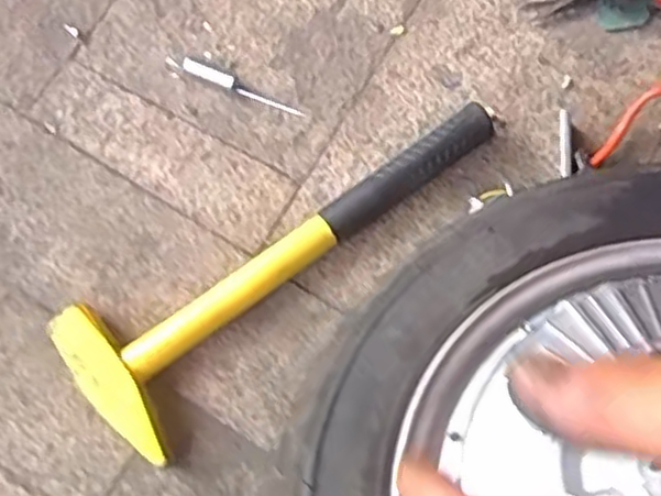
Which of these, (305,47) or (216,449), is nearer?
(216,449)

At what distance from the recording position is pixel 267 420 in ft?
1.578

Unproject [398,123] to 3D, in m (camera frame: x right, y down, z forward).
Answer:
(0.048, -0.087, 0.533)

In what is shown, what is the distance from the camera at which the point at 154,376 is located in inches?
19.13

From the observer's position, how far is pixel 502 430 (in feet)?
1.145

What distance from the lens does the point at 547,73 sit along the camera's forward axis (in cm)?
53.7

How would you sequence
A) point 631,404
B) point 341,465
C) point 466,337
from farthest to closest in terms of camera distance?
point 466,337 → point 341,465 → point 631,404

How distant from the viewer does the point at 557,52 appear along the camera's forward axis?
0.540m

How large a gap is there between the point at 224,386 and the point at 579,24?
13.99 inches

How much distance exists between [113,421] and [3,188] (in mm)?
191

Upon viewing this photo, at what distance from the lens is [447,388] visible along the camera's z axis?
38.5 centimetres

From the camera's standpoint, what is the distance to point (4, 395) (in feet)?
1.625

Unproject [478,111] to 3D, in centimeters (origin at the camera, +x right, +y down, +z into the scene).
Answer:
(10.0, -9.2, 50.8)

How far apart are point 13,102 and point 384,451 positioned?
0.376 meters

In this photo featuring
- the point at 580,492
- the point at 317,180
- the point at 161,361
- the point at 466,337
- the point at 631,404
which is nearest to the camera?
the point at 631,404

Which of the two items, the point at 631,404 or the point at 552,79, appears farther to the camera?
the point at 552,79

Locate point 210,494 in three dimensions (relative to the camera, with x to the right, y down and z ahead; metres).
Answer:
(-0.074, 0.152, 0.472)

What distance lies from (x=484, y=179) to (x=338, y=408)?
0.705 ft

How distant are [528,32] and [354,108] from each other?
5.47 inches

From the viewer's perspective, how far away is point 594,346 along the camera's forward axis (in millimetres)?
355

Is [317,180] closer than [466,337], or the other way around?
[466,337]

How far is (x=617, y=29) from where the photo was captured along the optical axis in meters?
0.540

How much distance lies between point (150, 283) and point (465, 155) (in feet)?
0.751
